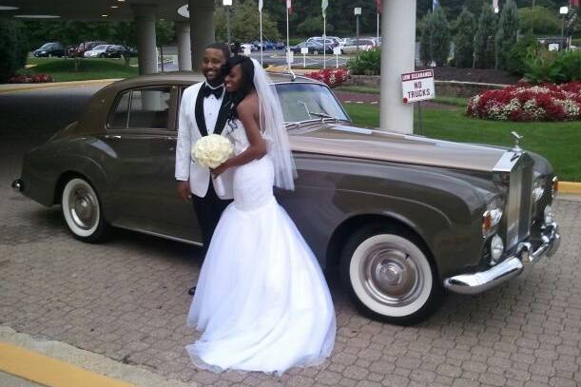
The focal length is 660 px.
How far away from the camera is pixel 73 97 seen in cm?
2478

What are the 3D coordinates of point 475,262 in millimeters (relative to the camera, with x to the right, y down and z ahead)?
(1163, 435, 4139)

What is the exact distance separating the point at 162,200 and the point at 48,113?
14.4 metres

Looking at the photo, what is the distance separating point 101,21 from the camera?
109 feet

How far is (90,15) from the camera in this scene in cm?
2625

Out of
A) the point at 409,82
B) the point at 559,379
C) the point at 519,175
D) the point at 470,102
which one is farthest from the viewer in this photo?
the point at 470,102

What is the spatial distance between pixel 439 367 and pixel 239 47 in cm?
263

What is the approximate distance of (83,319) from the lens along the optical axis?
4.69m

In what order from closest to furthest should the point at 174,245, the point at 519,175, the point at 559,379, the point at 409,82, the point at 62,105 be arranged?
1. the point at 559,379
2. the point at 519,175
3. the point at 174,245
4. the point at 409,82
5. the point at 62,105

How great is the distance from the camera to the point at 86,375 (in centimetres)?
386

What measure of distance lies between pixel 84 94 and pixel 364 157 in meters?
23.6

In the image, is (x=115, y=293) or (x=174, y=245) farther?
(x=174, y=245)

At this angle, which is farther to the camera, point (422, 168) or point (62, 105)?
point (62, 105)

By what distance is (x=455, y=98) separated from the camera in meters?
19.7

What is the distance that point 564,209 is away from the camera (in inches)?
302

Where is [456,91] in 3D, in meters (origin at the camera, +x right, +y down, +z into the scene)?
(5.21, -3.19, 20.67)

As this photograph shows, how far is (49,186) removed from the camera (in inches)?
257

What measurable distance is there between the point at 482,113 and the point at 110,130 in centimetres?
1012

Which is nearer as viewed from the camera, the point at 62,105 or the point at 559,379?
the point at 559,379

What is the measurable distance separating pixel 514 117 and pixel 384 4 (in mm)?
5874

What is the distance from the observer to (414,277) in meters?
4.42

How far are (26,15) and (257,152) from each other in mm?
25396

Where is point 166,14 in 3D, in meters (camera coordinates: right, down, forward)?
(-4.94, -7.14, 26.35)
